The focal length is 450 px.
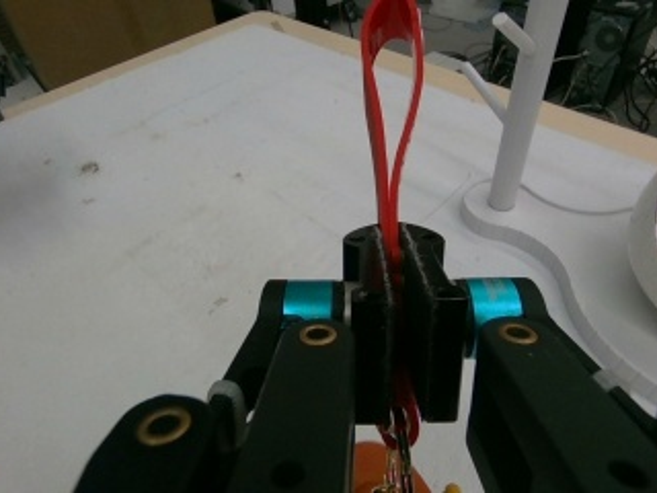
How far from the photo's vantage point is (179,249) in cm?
35.4

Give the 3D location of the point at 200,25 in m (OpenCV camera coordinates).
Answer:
(-0.553, -0.954, 1.936)

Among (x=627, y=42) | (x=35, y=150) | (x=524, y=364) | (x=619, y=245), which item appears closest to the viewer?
(x=524, y=364)

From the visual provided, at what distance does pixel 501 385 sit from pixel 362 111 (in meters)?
0.440

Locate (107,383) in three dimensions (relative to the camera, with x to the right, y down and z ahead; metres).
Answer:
(-0.136, 0.084, 0.279)

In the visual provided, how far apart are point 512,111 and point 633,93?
1701mm

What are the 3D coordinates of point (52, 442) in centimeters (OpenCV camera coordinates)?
(-15.6, 11.1, 25.6)

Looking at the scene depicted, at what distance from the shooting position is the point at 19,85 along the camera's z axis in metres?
1.945

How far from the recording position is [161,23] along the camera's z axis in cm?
184.9

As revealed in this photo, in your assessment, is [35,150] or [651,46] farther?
[651,46]

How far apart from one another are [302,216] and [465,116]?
0.210m

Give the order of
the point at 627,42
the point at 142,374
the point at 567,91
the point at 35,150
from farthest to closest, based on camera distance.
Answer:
1. the point at 567,91
2. the point at 627,42
3. the point at 35,150
4. the point at 142,374

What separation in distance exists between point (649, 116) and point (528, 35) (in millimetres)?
1630

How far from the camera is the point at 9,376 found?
0.948ft

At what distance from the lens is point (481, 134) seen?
423 mm

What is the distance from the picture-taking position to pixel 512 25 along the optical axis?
0.218 m

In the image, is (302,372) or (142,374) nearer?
(302,372)

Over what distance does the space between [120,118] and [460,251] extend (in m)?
0.412

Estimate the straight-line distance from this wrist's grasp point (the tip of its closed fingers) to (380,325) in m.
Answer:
0.034

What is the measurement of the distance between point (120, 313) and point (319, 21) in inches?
56.21

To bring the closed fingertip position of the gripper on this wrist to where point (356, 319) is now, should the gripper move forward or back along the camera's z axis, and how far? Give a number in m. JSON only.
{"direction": "back", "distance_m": 0.033}

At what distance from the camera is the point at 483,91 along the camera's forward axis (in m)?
0.294

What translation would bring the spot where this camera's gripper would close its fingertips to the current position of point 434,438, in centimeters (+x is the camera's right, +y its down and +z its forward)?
(4.5, 9.7, 12.6)

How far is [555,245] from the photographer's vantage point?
1.009 ft

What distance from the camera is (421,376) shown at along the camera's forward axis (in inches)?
3.32

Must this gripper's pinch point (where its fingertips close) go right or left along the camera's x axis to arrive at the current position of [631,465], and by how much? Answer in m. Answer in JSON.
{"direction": "right", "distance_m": 0.020}

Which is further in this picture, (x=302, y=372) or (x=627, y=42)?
(x=627, y=42)
